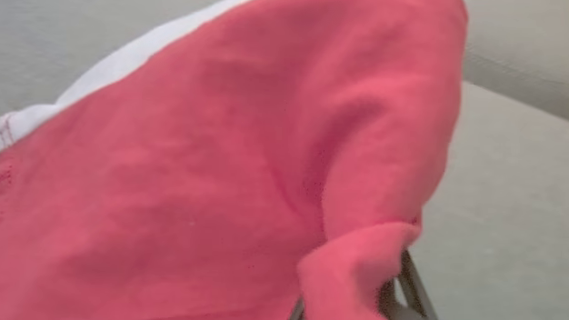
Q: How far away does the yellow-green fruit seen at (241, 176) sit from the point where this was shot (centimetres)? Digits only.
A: yellow-green fruit not found
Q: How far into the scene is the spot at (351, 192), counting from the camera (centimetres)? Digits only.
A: 8.4
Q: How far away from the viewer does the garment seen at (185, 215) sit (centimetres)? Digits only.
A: 10.7
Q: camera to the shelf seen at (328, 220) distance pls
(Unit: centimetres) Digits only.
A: shelf not visible
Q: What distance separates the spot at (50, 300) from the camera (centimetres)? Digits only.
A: 11.0
